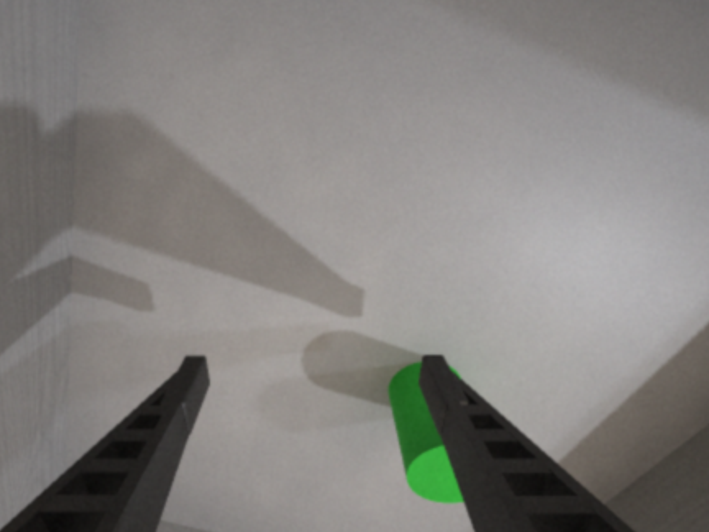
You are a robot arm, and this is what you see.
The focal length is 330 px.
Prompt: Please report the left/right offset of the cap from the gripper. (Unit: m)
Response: 0.030 m to the right

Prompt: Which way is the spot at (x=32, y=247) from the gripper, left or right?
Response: left

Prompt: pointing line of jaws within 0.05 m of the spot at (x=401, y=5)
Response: no

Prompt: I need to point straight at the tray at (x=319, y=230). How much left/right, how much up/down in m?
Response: 0.001 m to the right, 0.034 m up

